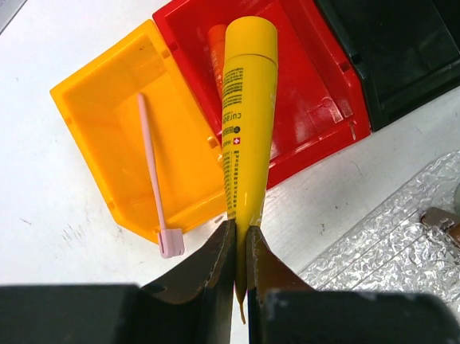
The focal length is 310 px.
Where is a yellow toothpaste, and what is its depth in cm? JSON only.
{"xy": [250, 69], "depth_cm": 15.3}
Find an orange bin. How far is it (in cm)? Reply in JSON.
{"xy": [96, 99], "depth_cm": 31.4}
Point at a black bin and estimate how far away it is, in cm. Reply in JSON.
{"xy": [411, 49], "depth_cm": 29.7}
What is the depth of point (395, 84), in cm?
30.2
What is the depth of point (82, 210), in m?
0.382
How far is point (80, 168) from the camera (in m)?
0.378
